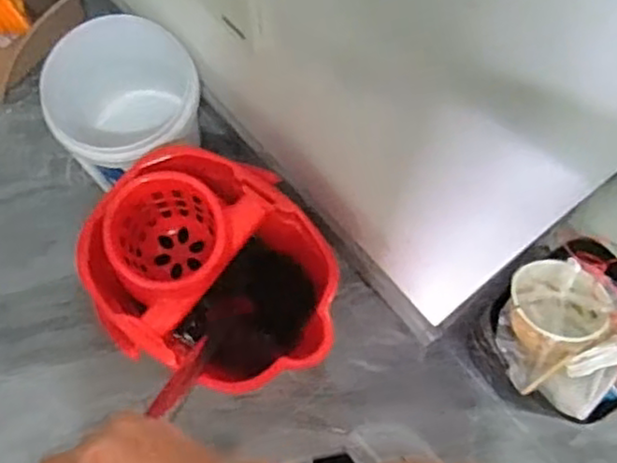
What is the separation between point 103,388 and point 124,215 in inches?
14.40

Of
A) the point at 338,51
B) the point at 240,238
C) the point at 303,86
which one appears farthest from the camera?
the point at 240,238

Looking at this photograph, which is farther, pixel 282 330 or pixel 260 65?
pixel 282 330

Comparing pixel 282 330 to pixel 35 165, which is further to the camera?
pixel 35 165

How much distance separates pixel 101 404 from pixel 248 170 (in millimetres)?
483

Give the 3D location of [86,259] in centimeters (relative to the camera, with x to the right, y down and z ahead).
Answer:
(-31.7, 4.0, 97.7)

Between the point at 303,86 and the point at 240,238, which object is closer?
the point at 303,86

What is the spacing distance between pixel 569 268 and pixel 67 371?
824mm

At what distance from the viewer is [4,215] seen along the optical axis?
4.340 feet

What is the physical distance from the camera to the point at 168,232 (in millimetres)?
1079

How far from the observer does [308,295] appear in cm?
114.0

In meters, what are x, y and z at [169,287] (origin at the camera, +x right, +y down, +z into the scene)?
(-0.202, 0.081, 0.994)

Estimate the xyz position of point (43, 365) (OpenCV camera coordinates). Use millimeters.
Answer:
(-465, 233, 1193)

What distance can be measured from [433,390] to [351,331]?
0.597 feet

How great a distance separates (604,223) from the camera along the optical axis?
120.7cm

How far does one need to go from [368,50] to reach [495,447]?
767 millimetres

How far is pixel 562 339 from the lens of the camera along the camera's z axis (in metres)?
0.91

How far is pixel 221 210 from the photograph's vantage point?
0.98 metres

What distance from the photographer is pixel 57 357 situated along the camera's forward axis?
1.19 metres

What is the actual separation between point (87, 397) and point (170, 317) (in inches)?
11.60

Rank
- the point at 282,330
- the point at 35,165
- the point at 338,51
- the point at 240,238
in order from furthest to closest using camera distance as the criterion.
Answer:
the point at 35,165, the point at 282,330, the point at 240,238, the point at 338,51

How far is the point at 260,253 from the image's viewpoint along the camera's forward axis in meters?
1.14

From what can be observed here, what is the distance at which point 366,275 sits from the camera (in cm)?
124.5
